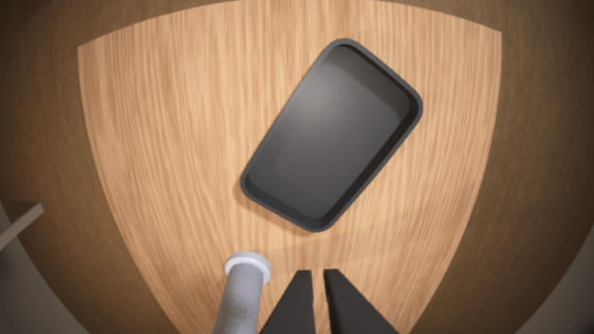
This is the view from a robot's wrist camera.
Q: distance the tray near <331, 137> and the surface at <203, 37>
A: about 230 millimetres
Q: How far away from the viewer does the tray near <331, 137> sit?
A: about 329 millimetres
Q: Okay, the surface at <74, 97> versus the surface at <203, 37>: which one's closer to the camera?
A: the surface at <203, 37>
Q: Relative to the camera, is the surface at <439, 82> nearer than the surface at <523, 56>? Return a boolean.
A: true
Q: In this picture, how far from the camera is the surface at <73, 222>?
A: about 1393 millimetres
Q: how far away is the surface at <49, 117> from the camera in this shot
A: about 1025 millimetres
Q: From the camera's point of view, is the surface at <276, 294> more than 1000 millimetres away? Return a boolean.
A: false
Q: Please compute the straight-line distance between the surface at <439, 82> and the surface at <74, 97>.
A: about 1789 millimetres
